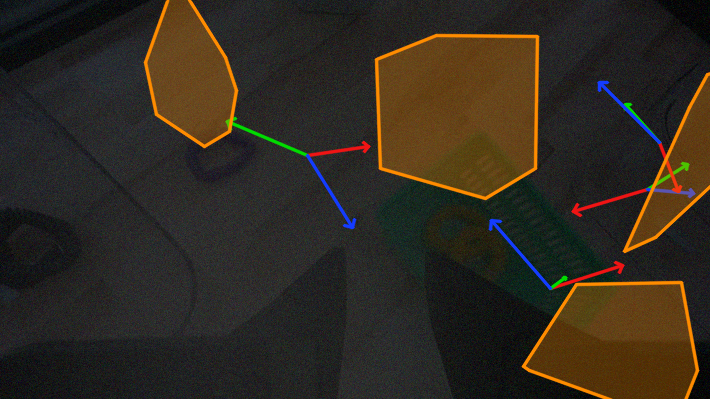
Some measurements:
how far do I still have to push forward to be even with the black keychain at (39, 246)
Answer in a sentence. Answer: The black keychain at (39, 246) lies ahead of the gripper tips, along the gripper axis, by 126 mm.
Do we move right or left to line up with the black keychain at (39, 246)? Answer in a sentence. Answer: To reach the black keychain at (39, 246), the hand has to go left.
